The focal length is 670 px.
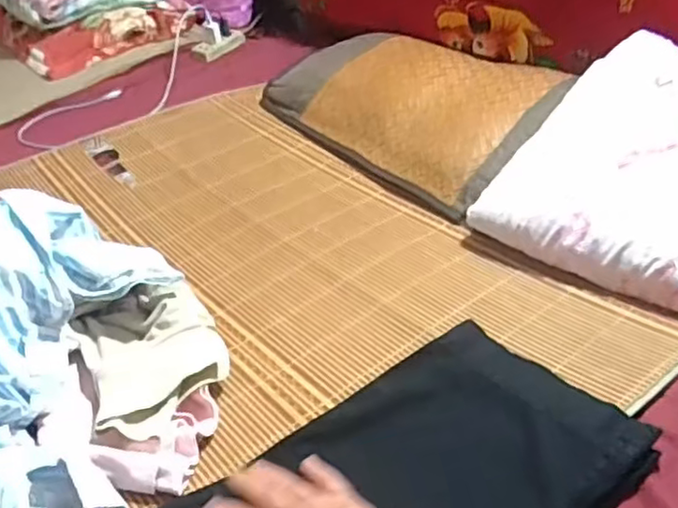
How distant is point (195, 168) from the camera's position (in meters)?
1.126

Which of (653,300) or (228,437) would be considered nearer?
(228,437)

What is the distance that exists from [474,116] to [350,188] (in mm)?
214

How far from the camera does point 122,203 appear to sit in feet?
3.451

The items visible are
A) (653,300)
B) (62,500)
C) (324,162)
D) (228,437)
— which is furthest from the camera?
(324,162)

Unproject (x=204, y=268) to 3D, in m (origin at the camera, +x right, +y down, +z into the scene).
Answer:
(-0.179, 0.019, 0.899)

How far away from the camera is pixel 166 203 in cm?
105.1

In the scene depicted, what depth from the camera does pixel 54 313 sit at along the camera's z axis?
25.63 inches

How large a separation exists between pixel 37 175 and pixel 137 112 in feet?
1.005

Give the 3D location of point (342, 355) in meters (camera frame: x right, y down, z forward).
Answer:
(0.004, 0.110, 0.729)

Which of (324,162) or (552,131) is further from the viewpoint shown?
(324,162)

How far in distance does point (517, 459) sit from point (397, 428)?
0.114 metres

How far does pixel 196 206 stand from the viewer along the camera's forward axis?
40.78 inches

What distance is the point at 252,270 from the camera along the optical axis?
2.898 feet

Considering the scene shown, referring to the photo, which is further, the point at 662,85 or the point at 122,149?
the point at 122,149

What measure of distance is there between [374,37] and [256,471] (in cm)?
92.8

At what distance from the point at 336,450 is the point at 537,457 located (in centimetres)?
17.6

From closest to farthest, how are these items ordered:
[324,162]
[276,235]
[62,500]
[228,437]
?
[62,500] → [228,437] → [276,235] → [324,162]

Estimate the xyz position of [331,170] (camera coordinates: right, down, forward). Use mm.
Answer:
(-13, -134, 1084)

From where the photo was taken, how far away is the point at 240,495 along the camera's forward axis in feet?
1.837

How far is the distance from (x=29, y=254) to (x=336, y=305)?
0.335 meters

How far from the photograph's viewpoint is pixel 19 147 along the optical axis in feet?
4.040

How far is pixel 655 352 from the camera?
646 mm
